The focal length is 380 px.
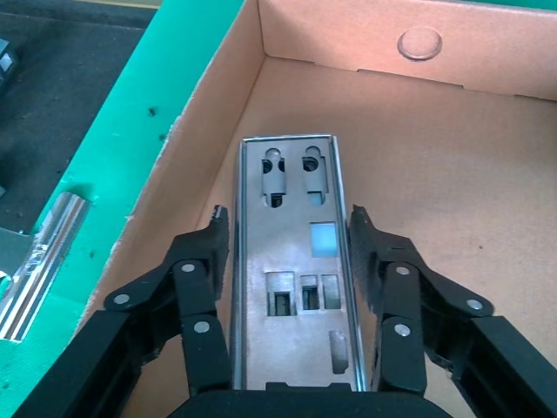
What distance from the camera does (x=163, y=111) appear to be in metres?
0.232

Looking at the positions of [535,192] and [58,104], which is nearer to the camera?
[535,192]

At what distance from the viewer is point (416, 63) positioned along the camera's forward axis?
0.744 feet

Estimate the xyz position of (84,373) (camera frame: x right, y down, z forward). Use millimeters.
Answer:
(-42, 36, 80)

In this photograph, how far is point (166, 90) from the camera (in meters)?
0.239

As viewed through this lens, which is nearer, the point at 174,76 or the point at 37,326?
the point at 37,326

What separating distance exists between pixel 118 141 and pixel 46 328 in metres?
0.111

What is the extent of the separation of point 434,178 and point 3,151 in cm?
34.4

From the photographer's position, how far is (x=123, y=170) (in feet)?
0.716

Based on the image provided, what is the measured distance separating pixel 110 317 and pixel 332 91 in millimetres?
193

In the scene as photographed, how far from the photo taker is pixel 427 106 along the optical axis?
0.233m

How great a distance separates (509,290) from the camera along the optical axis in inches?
7.39

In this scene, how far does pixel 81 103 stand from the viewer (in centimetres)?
34.1

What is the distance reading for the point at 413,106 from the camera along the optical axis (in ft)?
0.766

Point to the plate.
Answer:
(297,288)

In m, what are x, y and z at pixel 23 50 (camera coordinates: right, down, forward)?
(-0.254, -0.158, 0.371)

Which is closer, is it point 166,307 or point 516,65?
point 166,307

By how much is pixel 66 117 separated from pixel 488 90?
33.4cm
